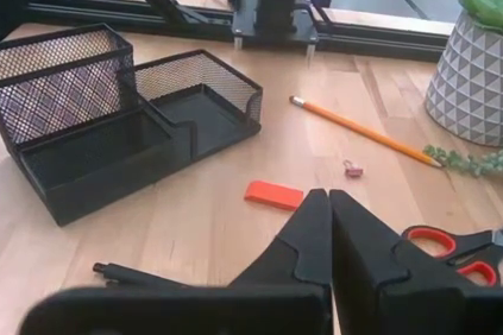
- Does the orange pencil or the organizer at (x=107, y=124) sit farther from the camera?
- The orange pencil.
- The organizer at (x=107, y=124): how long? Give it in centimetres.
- 20.5 centimetres.
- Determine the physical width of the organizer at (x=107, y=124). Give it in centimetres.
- 14.3 centimetres.
